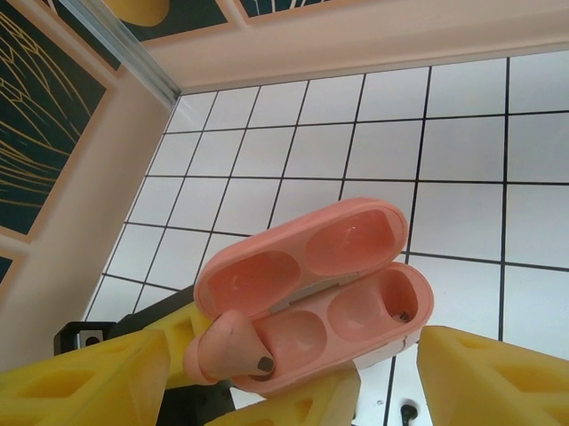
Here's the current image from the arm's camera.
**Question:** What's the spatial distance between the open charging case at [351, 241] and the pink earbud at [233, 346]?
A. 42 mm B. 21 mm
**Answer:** A.

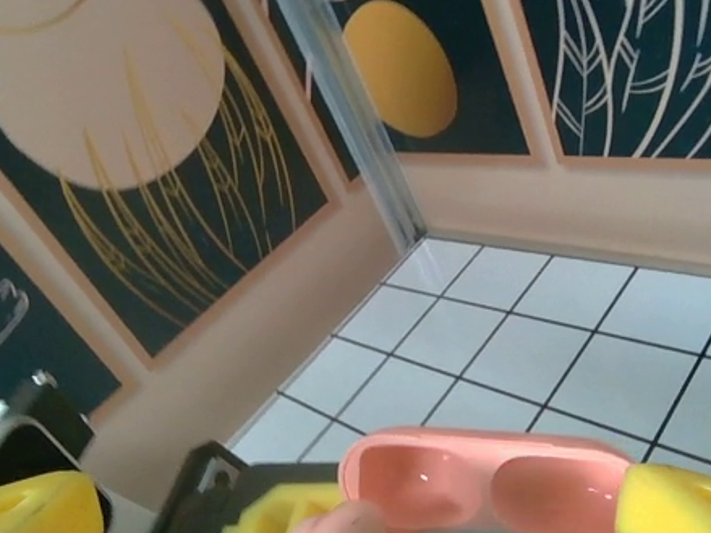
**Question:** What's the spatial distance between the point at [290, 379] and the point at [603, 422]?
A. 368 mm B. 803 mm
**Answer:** A.

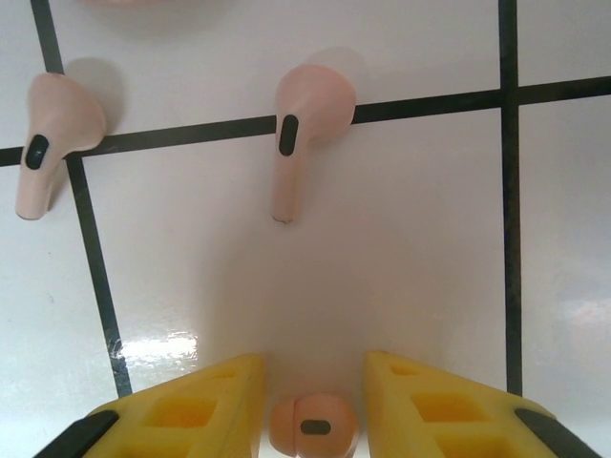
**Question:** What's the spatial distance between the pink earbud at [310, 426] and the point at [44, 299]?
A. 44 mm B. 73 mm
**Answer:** B.

